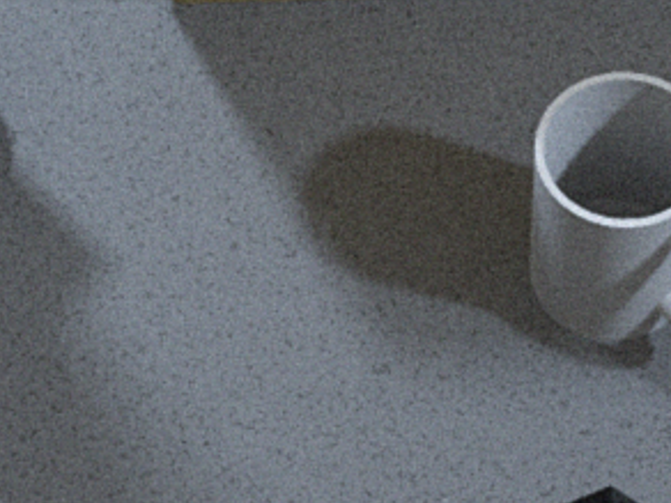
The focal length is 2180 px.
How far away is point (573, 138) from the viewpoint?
0.853 meters

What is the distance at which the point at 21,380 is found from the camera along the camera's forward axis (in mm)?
887

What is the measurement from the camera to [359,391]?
0.875m

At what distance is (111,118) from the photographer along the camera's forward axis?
3.093 ft

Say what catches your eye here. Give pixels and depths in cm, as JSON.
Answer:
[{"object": "mug", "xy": [626, 175], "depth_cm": 88.6}]
